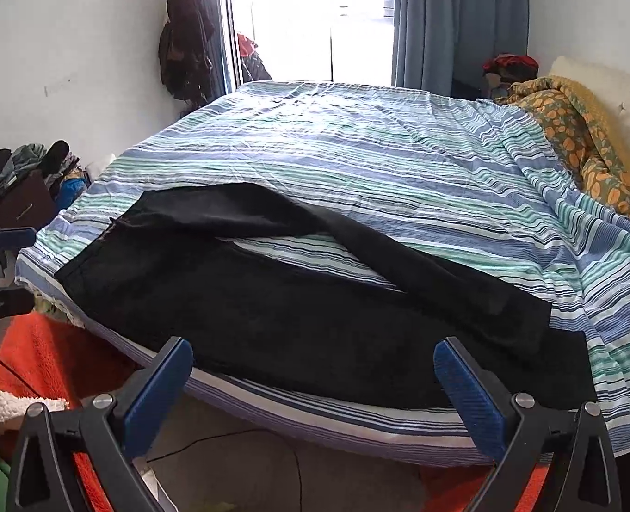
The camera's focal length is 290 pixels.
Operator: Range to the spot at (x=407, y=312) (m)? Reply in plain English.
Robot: The camera sees the spot at (x=407, y=312) at a depth of 0.369 metres.
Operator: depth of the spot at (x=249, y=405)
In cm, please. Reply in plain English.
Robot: The camera sees the spot at (x=249, y=405) at a depth of 30.0 centimetres.
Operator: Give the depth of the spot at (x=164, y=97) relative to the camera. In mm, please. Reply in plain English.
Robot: From where the picture was taken, the spot at (x=164, y=97) is about 2225 millimetres away.
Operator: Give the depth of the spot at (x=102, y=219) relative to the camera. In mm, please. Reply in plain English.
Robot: Along the camera's viewing axis, the spot at (x=102, y=219) is 586 millimetres out.
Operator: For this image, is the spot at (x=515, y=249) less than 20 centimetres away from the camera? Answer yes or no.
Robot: no
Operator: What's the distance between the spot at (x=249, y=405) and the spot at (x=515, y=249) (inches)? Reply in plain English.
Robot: A straight line from the spot at (x=249, y=405) to the spot at (x=515, y=249) would be 21.0 inches long.
